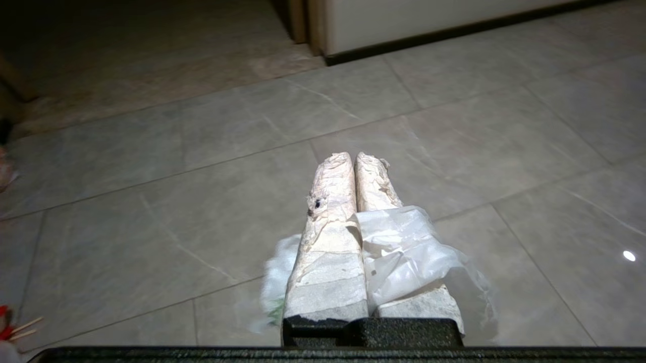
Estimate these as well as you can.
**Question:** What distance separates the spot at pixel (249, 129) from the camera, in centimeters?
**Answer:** 109.8 cm

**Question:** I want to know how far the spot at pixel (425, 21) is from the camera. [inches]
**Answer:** 50.3 in

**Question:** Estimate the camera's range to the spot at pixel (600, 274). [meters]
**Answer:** 0.758 m

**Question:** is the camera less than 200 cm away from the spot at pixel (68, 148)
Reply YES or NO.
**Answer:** YES

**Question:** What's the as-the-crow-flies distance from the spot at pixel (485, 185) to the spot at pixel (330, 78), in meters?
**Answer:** 0.676 m

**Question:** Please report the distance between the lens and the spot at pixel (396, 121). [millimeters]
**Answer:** 1089 mm

